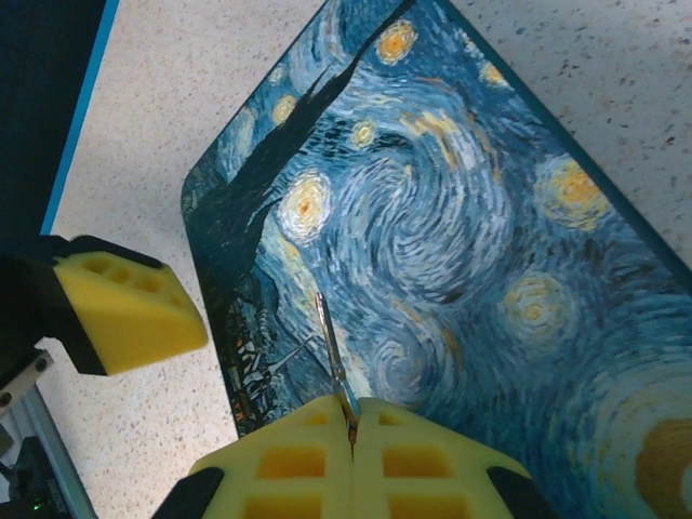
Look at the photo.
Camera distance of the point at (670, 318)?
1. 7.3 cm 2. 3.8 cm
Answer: 1
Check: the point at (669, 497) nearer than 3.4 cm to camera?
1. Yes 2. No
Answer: 2
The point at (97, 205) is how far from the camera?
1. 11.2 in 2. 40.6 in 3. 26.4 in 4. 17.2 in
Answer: 4
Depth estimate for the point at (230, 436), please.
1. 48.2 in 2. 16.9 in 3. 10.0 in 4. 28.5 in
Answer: 3
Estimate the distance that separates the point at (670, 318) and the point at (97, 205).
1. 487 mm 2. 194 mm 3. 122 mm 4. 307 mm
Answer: 1
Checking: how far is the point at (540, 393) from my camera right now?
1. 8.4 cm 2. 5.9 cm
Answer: 1
